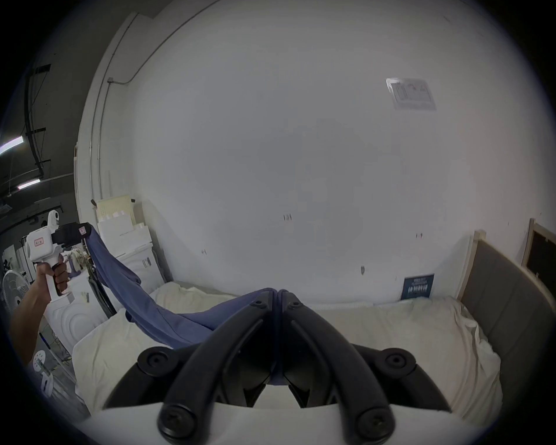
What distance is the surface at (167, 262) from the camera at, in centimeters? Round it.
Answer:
134cm
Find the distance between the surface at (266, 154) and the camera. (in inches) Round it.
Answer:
29in
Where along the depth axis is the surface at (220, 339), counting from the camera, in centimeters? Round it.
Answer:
6cm
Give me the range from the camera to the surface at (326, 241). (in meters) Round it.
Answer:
0.72m
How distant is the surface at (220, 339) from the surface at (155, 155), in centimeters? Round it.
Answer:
153cm
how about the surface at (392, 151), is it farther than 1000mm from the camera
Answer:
no
